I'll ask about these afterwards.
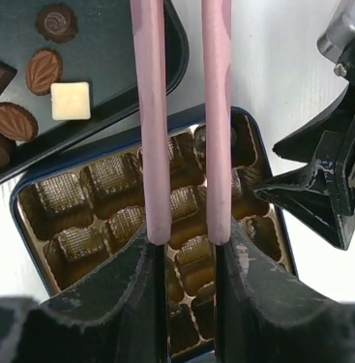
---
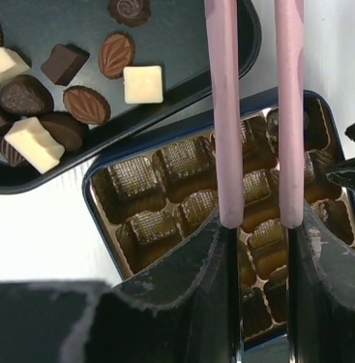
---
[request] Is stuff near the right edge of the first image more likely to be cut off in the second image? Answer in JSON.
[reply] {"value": "yes"}
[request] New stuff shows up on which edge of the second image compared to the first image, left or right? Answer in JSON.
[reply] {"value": "left"}
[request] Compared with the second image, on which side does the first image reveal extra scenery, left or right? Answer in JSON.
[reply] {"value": "right"}
